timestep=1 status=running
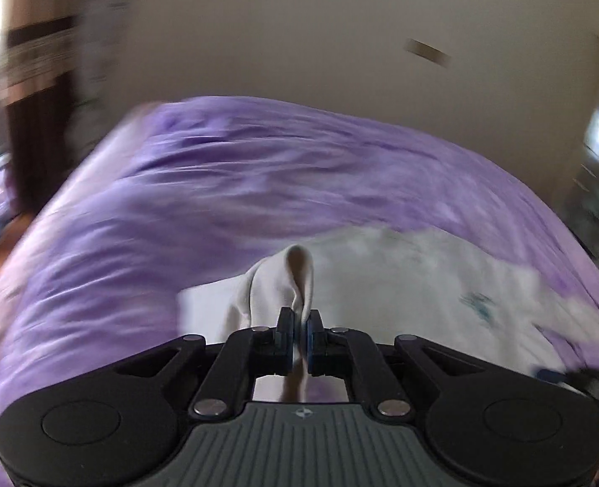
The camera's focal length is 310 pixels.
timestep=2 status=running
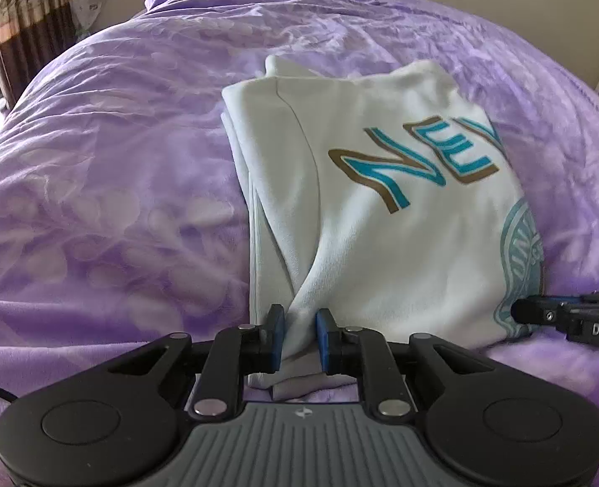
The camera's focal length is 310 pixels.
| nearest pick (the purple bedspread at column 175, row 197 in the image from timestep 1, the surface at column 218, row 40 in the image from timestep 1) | The purple bedspread at column 175, row 197 in the image from timestep 1. |
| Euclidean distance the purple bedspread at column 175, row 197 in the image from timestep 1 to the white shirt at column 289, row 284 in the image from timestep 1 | 0.41 metres. |
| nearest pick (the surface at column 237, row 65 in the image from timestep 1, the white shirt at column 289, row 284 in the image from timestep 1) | The white shirt at column 289, row 284 in the image from timestep 1. |
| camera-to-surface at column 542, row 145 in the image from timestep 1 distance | 1.88 metres. |
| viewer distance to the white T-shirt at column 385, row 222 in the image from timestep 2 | 0.17 metres. |
